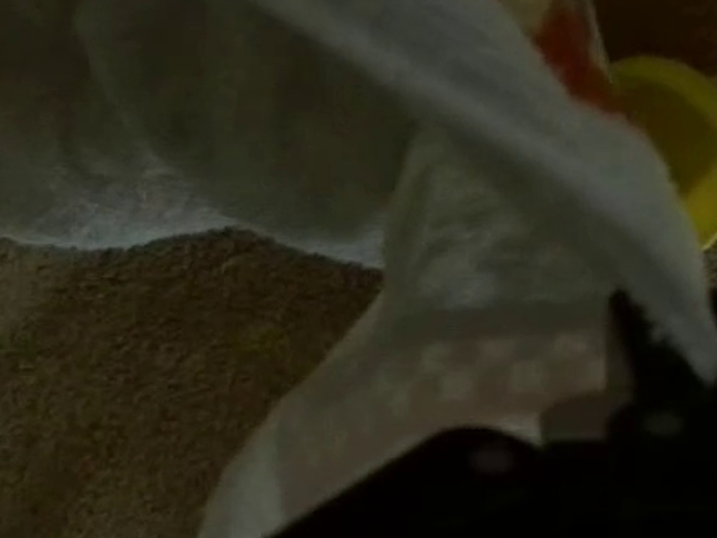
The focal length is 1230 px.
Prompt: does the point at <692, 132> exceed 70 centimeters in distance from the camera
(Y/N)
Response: N.

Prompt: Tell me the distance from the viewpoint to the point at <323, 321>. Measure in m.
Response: 0.405 meters or so.

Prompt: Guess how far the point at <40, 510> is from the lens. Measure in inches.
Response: About 17.6 inches.

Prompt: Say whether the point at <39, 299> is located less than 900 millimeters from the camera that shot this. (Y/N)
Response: Y.

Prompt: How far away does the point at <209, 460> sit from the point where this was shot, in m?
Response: The depth is 0.443 meters.

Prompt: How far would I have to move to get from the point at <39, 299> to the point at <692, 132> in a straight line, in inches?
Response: It comes to 7.9 inches.

